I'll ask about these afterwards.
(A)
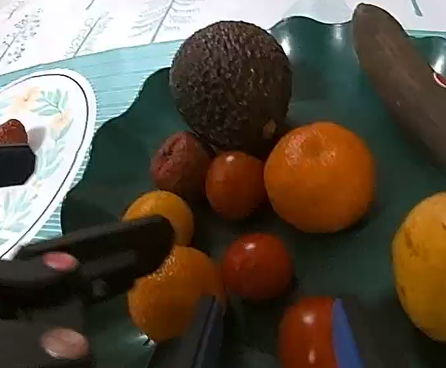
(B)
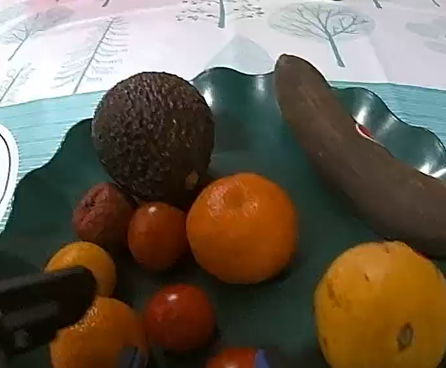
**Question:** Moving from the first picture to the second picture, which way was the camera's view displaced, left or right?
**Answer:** right

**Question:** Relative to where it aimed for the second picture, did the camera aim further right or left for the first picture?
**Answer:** left

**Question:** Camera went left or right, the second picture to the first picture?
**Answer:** left

